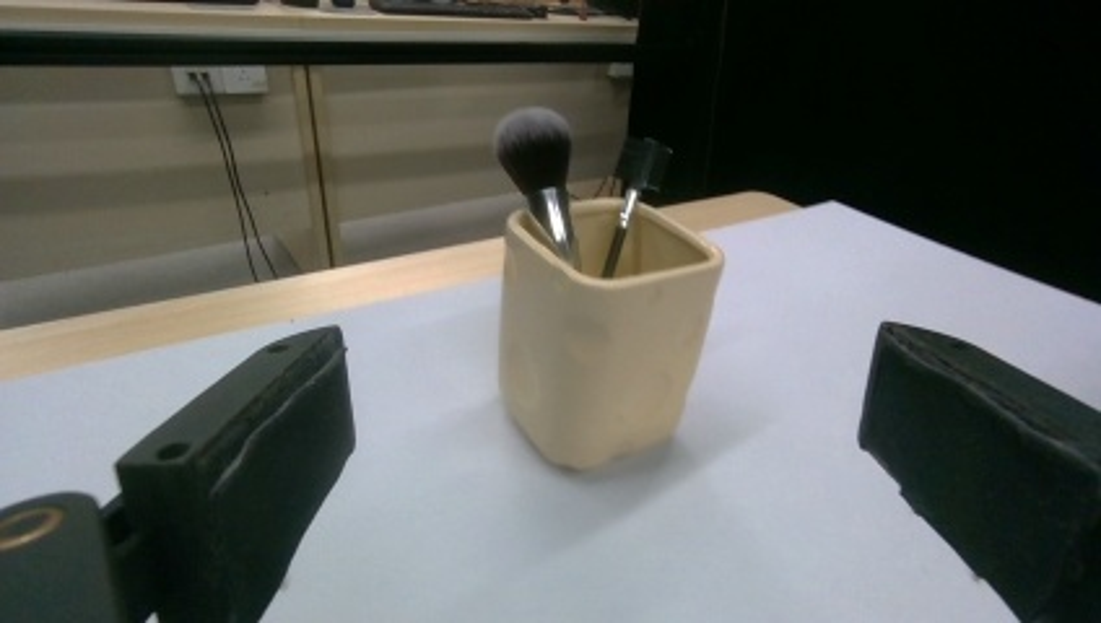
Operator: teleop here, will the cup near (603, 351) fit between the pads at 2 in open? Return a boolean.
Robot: false
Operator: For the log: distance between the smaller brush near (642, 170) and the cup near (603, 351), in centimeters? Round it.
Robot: Just about 11 cm.
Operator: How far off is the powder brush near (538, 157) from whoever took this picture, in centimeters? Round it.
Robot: It's about 24 cm away.
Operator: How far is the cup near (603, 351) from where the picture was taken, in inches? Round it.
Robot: Somewhere near 9 in.
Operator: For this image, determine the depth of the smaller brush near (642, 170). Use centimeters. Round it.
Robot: About 29 cm from the camera.
